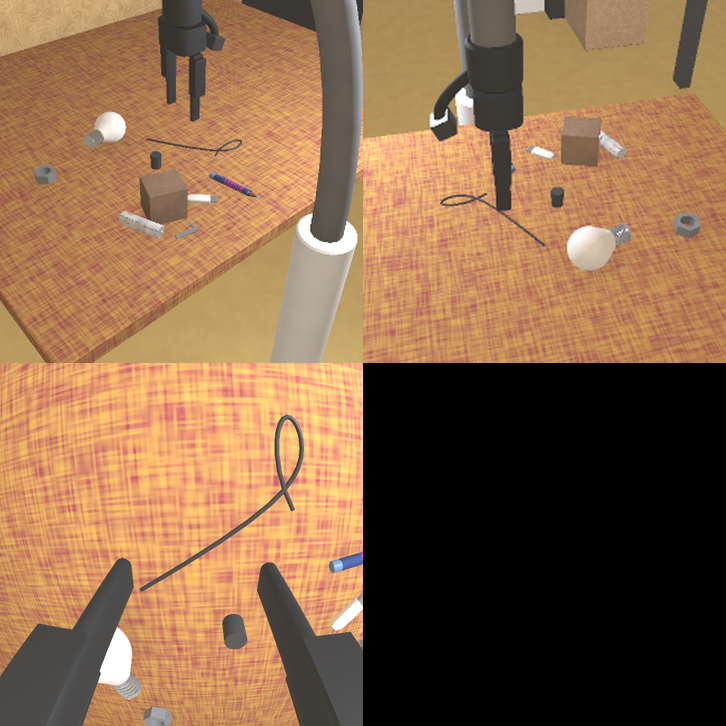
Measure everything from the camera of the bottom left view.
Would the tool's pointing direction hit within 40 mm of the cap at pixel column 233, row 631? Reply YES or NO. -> NO
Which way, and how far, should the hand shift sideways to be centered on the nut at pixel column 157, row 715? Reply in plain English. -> Laterally, the nut at pixel column 157, row 715 lies away from the gripper tips by 2.0 in to the left.
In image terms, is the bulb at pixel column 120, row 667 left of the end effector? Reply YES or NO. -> YES
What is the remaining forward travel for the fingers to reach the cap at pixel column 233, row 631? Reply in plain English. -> The gripper's remaining advance to be level with the cap at pixel column 233, row 631 is 1.6 in.
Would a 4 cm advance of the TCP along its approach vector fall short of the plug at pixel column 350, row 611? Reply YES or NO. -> YES
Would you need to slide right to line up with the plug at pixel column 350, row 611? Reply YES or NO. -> YES
